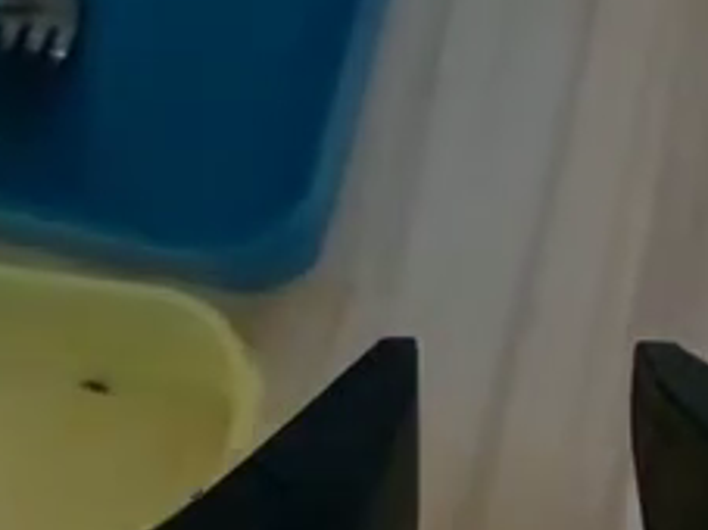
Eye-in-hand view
### What distance is there between the point at (229, 260) and the point at (419, 82) (centimetres)? Reply in plain English.
Measured in 3D, the distance from the point at (229, 260) to the point at (419, 82) is 6.7 cm.

### Let me know the depth of the point at (407, 397). Measure in centimetres. Reply in plain English.
The z-distance from the camera to the point at (407, 397) is 9.0 cm.

### quick q: the point at (229, 260) under 50 cm from the cam? Answer yes or no.
yes

### What's the distance to the point at (67, 17) from the camera position (centimetres)? Reply in plain English.
The camera is separated from the point at (67, 17) by 25.5 cm.

### Find the distance between the point at (556, 469) and the camera. Measure in centimetres. Reply in plain English.
The distance from the camera to the point at (556, 469) is 22.2 cm.

